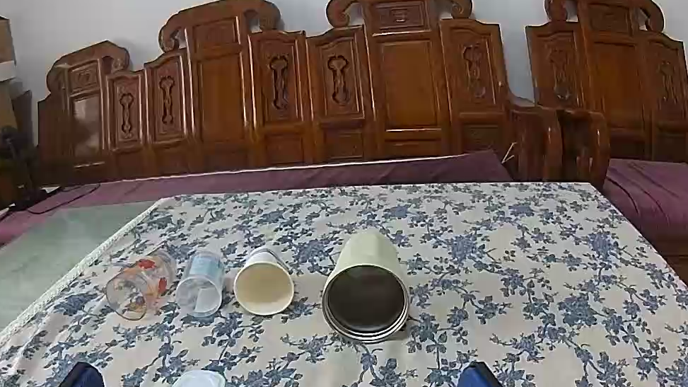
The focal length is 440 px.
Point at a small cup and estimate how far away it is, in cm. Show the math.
Position in the image: (265, 289)
Opposite edges: (240, 305), (286, 265)
Size in pixels = sqrt((286 - 240)**2 + (305 - 265)**2) = 61 px
Actual size ~ 7.5 cm
Depth = focal length * actual size / size in pixels = 440 * 7.5 / 61 = 54.1 cm
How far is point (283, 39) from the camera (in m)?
1.50
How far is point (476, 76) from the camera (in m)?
1.31
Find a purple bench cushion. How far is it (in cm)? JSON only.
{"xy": [634, 183], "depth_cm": 89.6}
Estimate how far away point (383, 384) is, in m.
0.39
